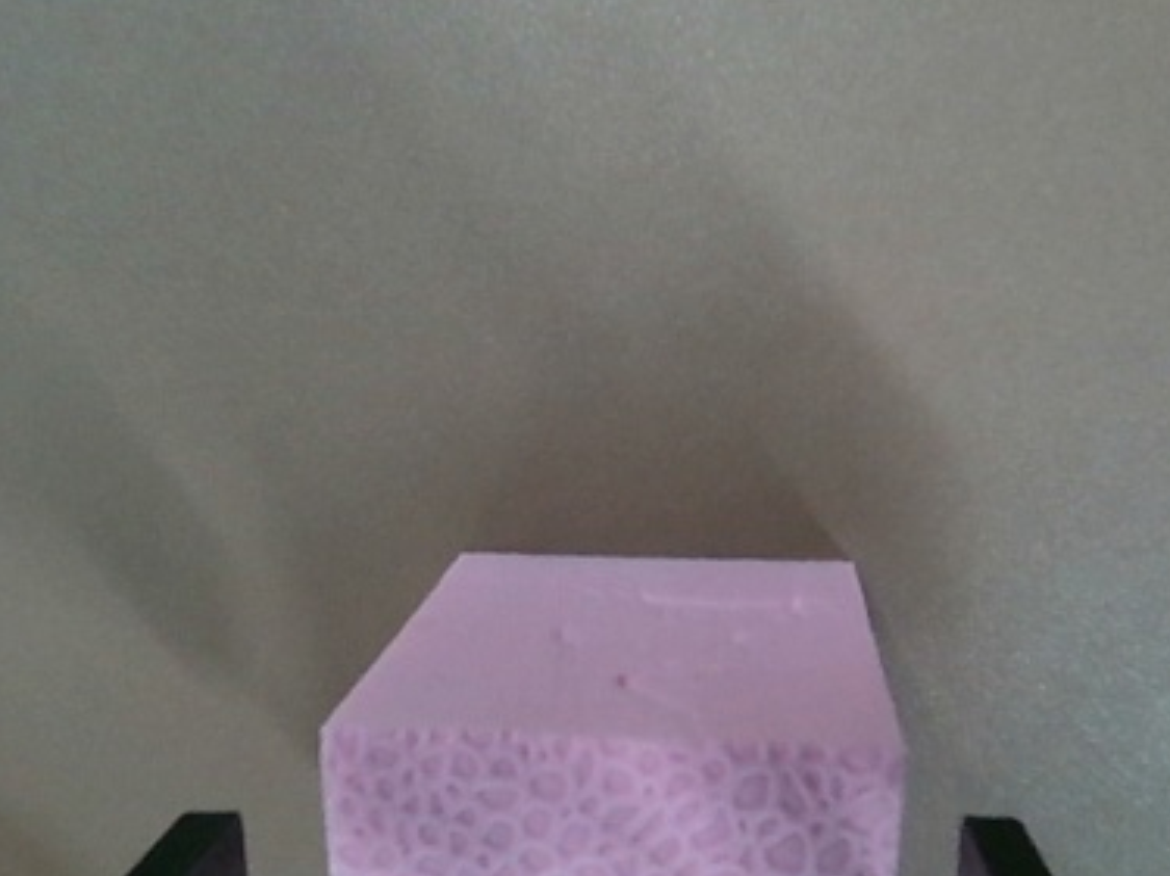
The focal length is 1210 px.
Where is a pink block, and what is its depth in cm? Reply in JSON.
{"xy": [616, 774], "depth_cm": 12.2}
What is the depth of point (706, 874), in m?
0.124
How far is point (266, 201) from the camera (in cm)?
17.7
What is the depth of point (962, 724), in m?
0.185
